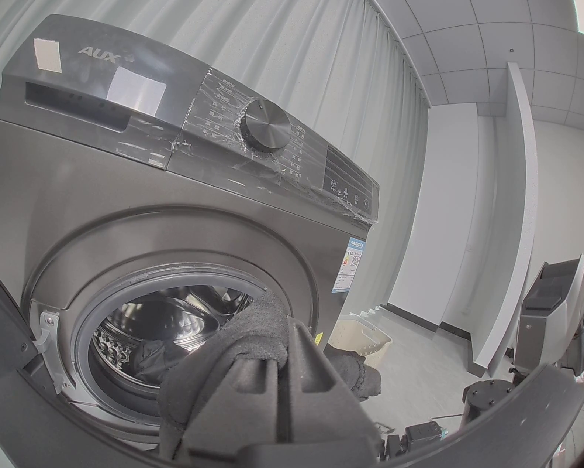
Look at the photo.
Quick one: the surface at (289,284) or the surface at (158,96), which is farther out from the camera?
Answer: The surface at (289,284)
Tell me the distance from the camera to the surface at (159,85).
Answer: Approx. 4.6 inches
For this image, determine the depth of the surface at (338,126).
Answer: Approx. 40.2 inches
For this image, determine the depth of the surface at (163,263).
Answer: Approx. 6.9 inches
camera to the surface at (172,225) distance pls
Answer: Approx. 6.8 inches
